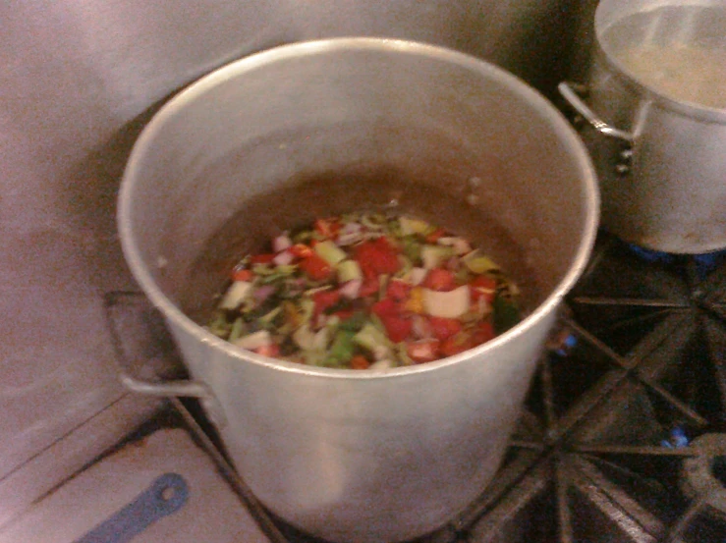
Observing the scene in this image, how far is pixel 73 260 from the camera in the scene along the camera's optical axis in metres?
0.61

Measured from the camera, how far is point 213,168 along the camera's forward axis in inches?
26.5

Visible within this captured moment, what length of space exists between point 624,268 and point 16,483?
0.82m

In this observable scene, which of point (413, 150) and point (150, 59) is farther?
point (413, 150)

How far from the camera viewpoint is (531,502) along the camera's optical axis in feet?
2.24

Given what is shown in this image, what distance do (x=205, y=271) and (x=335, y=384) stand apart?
375 mm

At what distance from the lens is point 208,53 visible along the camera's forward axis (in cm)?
60

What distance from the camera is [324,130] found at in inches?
28.6

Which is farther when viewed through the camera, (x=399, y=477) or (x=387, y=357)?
(x=387, y=357)

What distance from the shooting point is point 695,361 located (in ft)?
2.54

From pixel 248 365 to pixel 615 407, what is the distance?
493 millimetres

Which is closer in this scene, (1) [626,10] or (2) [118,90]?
(2) [118,90]

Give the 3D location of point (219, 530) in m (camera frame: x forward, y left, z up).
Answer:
(0.71, 0.17, -0.30)

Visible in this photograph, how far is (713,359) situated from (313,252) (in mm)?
510

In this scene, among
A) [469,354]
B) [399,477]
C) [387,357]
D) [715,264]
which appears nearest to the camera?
[469,354]

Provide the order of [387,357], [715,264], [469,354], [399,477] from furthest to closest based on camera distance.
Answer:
[715,264] > [387,357] > [399,477] > [469,354]

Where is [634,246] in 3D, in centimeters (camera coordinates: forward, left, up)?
(87, -39, 3)

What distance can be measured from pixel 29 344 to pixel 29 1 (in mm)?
336

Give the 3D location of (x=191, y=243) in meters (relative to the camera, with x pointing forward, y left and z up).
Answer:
(0.68, 0.19, 0.03)

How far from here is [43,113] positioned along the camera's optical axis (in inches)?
20.3

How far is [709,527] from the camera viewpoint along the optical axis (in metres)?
0.62

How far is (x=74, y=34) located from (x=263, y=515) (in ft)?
1.76

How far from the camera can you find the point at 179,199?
25.0 inches
